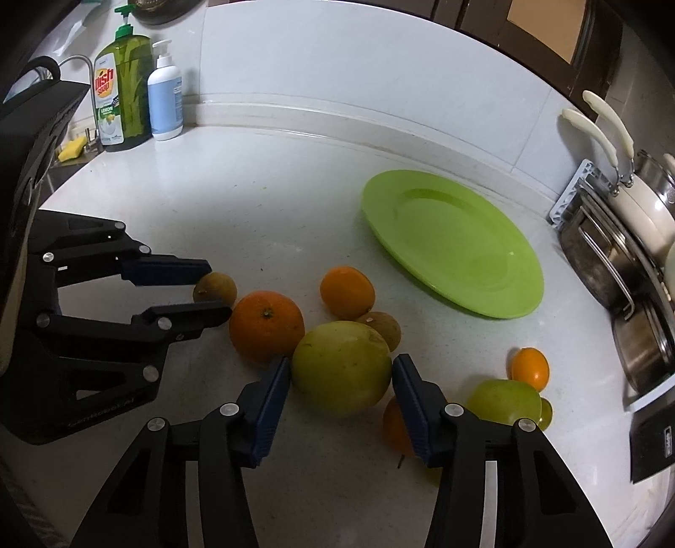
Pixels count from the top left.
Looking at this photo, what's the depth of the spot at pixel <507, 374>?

It's 0.169 m away.

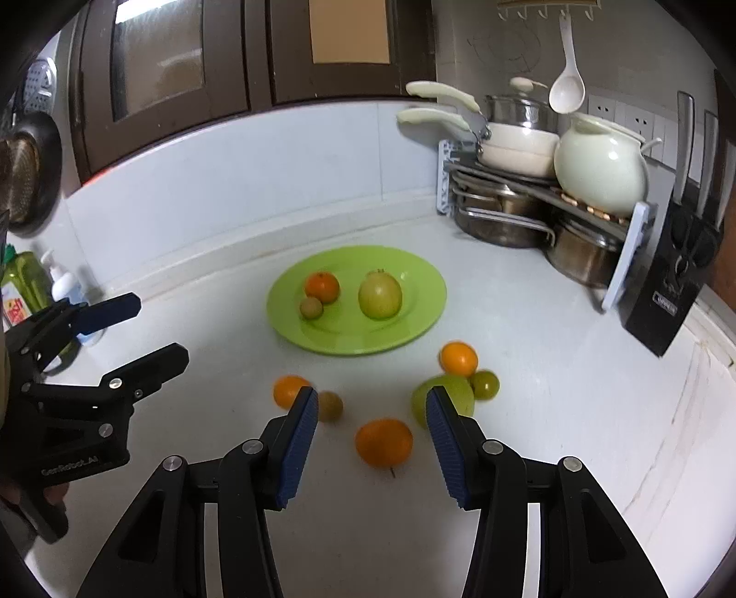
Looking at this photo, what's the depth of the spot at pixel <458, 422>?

It's 0.090 m away.

